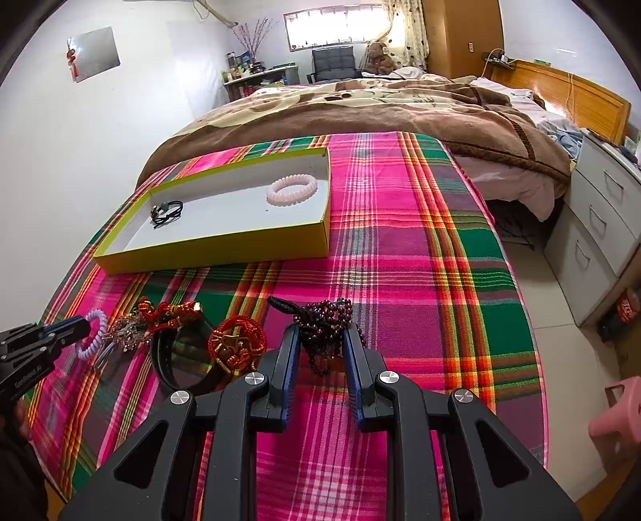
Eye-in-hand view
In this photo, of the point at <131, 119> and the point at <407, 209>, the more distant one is the point at <131, 119>.
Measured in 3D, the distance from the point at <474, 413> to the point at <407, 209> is 18.7 centimeters.
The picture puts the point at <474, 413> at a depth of 5.5 centimeters.
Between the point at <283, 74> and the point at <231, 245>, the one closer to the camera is the point at <231, 245>.
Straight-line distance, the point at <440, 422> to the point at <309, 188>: 23.1 centimeters.
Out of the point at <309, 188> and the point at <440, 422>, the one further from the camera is the point at <309, 188>.
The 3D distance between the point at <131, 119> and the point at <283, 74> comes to 165.2 centimeters.
